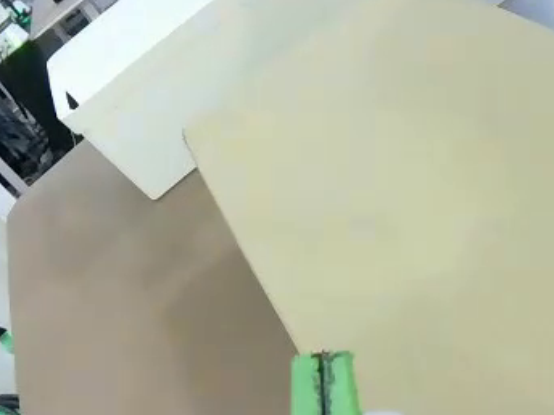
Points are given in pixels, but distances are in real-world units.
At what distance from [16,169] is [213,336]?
3.40 meters

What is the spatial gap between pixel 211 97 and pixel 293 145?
265 mm

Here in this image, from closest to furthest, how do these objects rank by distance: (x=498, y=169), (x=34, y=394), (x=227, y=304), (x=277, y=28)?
(x=498, y=169) < (x=227, y=304) < (x=34, y=394) < (x=277, y=28)

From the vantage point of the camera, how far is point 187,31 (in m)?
0.55

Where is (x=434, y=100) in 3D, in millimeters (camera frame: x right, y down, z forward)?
(88, -60, 318)

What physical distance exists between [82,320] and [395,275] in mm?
404

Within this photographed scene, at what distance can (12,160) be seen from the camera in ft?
11.29

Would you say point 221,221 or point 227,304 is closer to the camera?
point 227,304

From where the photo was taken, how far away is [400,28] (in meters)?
0.38

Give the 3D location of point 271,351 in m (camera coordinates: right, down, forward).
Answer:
(-0.005, 0.106, 0.424)

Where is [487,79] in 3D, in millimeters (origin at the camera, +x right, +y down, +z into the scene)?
(116, -71, 306)

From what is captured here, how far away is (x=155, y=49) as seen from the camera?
541 millimetres

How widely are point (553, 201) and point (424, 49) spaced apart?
0.16 m

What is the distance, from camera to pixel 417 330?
0.764 ft

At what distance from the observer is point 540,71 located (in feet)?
0.95

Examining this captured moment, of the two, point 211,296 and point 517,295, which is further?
point 211,296

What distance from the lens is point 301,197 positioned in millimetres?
323

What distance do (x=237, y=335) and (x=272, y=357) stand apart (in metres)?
0.04

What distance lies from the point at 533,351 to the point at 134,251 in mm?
464

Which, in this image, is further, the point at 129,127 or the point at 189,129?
the point at 129,127

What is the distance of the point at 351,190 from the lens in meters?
0.31

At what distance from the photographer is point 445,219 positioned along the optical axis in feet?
0.86

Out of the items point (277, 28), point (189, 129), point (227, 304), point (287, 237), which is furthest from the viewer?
point (277, 28)
